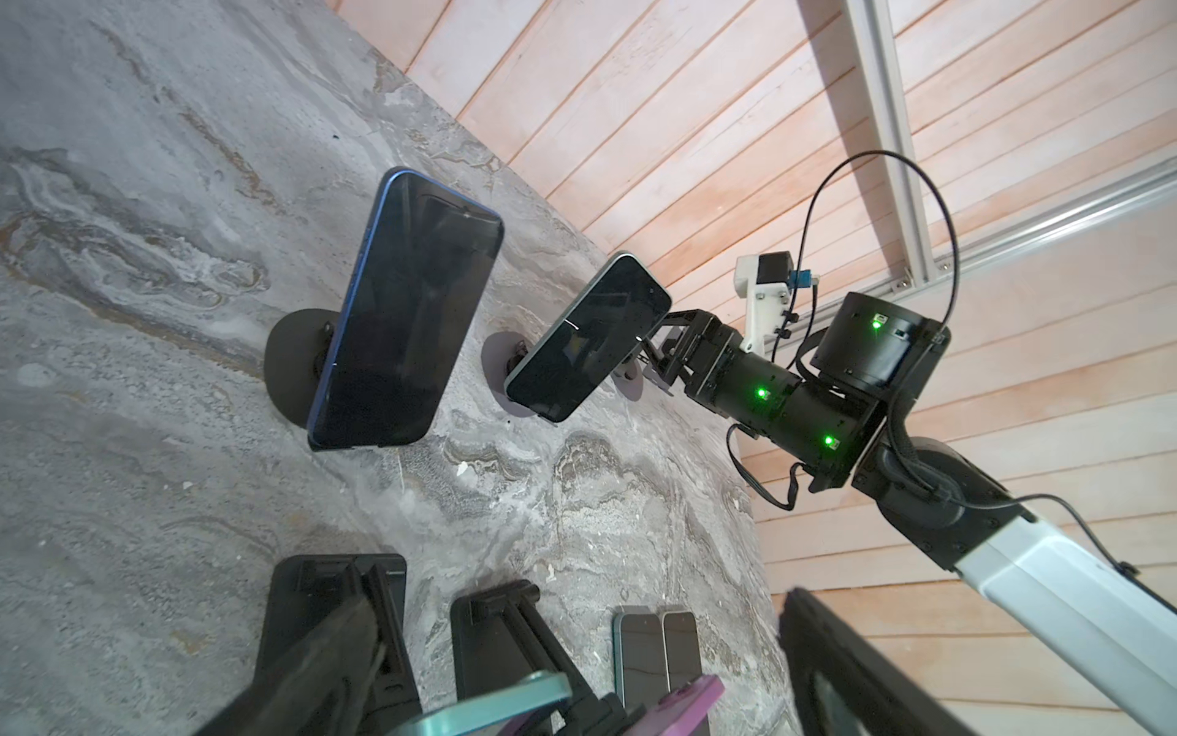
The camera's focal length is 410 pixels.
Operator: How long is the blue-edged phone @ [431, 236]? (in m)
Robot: 0.140
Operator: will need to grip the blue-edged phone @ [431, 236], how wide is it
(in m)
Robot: 0.066
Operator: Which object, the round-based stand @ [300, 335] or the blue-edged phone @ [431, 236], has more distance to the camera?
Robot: round-based stand
